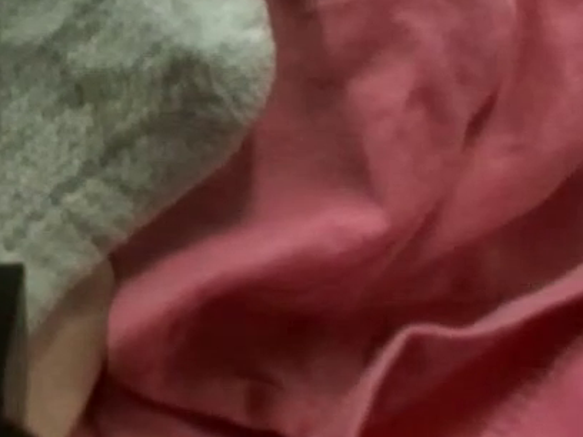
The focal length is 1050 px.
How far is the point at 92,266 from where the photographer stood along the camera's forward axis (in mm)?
165

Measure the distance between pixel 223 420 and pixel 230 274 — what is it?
0.031 meters

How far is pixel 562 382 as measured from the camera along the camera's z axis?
16.2 centimetres

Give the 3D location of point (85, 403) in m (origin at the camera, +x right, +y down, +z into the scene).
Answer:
(-0.034, 0.031, 0.172)

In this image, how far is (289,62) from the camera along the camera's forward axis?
17.4 centimetres

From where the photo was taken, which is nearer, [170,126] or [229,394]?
[170,126]

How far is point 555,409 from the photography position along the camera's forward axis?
160 millimetres

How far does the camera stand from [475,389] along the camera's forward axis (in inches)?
6.44

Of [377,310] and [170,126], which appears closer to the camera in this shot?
[170,126]

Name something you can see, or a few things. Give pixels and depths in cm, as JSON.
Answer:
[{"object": "pink-red garment", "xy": [423, 9], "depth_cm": 17.2}]

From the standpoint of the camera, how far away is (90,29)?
0.513 feet

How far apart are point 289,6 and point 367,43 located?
14 millimetres

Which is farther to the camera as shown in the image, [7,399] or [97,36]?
[97,36]

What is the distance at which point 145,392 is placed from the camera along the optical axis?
0.174 m

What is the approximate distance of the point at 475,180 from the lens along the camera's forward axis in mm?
188

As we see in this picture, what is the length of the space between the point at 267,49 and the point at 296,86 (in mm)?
14

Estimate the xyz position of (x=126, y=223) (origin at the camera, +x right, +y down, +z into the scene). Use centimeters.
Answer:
(-2.6, 0.1, 16.5)
